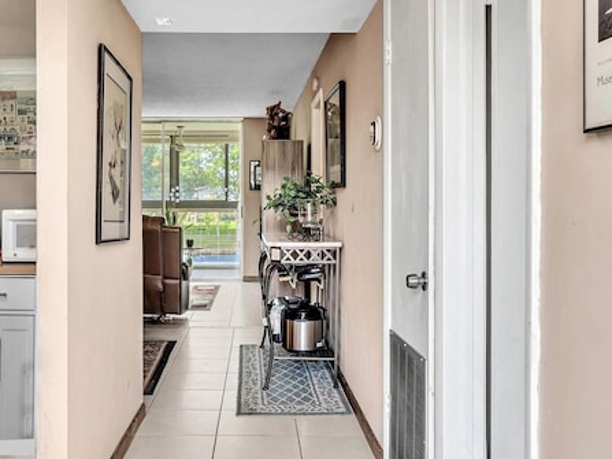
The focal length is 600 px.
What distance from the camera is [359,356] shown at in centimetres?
343

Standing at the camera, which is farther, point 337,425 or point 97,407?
point 337,425

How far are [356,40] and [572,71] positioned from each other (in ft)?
7.72

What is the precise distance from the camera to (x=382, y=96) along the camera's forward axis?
2771 mm

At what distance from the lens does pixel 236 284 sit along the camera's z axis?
855 cm

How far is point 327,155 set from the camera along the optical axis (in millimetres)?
4456

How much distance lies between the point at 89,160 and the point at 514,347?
65.3 inches

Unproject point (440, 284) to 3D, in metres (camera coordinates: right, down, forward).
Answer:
(0.44, 0.18, 2.01)

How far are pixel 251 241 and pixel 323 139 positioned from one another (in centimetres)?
439

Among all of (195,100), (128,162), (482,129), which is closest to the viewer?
(482,129)

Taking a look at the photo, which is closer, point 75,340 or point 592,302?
point 592,302

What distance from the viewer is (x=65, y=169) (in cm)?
200

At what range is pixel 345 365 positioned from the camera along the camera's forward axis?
390 cm

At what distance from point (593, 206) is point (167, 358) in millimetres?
3885

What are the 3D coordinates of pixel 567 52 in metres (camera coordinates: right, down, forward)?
(0.51, -0.35, 1.21)

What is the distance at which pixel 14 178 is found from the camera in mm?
2777

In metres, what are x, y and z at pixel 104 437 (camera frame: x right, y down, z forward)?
(-0.87, 0.90, 2.56)

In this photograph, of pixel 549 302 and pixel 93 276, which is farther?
pixel 93 276

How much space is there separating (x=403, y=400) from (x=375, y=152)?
1173 millimetres

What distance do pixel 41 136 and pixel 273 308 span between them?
2730mm

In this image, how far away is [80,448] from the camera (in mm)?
2187

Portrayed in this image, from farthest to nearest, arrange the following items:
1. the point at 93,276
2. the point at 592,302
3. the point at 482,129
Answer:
the point at 93,276 → the point at 482,129 → the point at 592,302

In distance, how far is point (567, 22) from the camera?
3.96 feet
